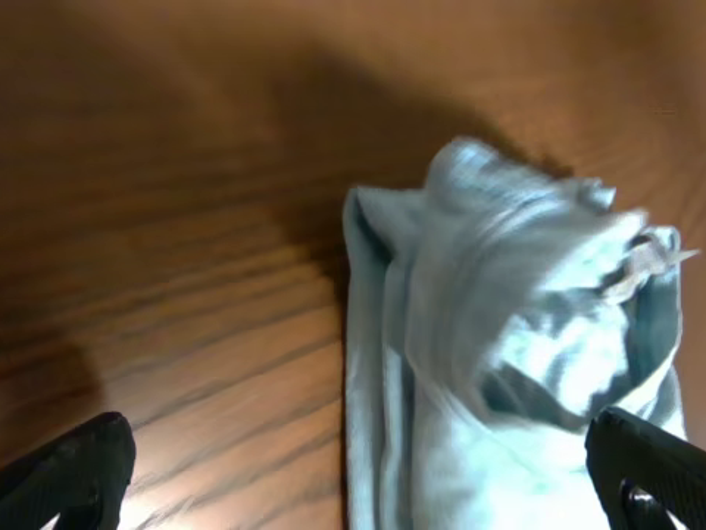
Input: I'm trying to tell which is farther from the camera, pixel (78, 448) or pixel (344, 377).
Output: Pixel (344, 377)
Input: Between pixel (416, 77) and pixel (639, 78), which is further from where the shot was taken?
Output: Pixel (639, 78)
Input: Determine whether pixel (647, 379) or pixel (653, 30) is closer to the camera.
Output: Pixel (647, 379)
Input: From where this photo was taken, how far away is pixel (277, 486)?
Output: 13.5 centimetres
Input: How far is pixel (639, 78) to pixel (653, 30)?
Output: 4.1 centimetres
